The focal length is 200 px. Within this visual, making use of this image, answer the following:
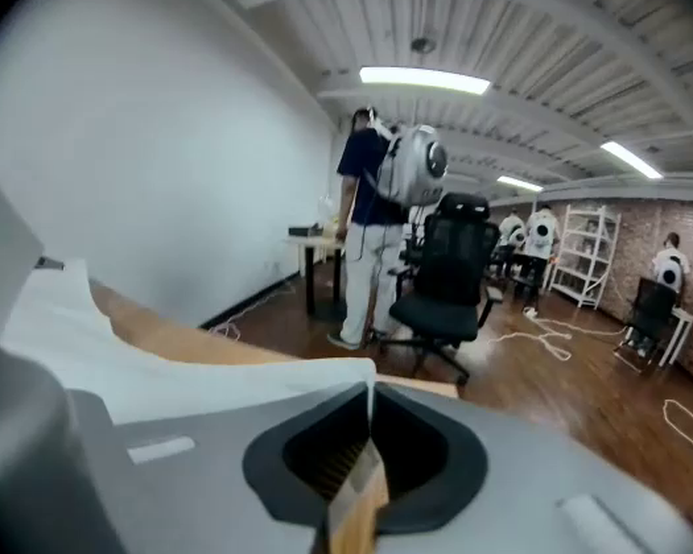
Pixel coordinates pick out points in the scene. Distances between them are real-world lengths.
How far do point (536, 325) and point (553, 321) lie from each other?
20.41 inches

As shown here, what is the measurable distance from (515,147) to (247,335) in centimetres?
549.8

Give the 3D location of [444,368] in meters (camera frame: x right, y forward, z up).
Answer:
(0.669, 1.196, -0.640)

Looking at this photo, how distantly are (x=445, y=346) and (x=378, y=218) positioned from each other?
3.755ft

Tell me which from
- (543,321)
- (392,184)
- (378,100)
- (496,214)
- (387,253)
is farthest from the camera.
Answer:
(496,214)

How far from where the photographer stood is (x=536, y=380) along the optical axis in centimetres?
97.3

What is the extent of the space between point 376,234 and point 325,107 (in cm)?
293.9

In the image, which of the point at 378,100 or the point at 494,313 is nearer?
the point at 494,313

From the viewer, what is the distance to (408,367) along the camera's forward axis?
125.3 centimetres

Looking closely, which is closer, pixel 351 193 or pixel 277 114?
pixel 351 193

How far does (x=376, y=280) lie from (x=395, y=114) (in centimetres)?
359.3

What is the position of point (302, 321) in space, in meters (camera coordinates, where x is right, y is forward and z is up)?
(-0.414, 1.840, -0.413)

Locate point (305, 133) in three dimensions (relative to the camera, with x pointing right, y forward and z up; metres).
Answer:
(-0.632, 2.554, 2.070)

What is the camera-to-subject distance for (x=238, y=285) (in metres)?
1.890

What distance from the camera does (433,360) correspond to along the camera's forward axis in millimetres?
1286

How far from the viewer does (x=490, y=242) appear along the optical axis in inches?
41.64

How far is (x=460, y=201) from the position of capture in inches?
46.74

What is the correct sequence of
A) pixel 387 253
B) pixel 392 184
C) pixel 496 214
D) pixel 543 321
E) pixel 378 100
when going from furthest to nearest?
pixel 496 214 > pixel 378 100 > pixel 543 321 > pixel 387 253 > pixel 392 184

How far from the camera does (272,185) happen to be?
2.163 meters

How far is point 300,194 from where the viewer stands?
9.180 ft

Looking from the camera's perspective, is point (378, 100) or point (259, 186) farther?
point (378, 100)

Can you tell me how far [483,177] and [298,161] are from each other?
485.9cm

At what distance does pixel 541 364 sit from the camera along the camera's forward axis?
1.116 m
